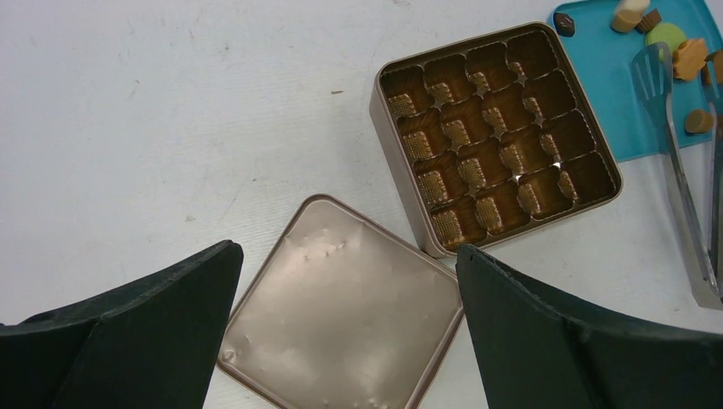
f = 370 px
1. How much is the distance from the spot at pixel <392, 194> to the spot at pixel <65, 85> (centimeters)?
34.7 cm
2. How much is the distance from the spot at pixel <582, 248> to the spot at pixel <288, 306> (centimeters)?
29.9 cm
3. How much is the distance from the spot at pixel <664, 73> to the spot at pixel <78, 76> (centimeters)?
59.6 cm
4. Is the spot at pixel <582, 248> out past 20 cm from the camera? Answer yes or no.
Yes
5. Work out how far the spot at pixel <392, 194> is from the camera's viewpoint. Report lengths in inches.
14.6 in
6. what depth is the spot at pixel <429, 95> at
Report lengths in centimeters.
34.9 cm
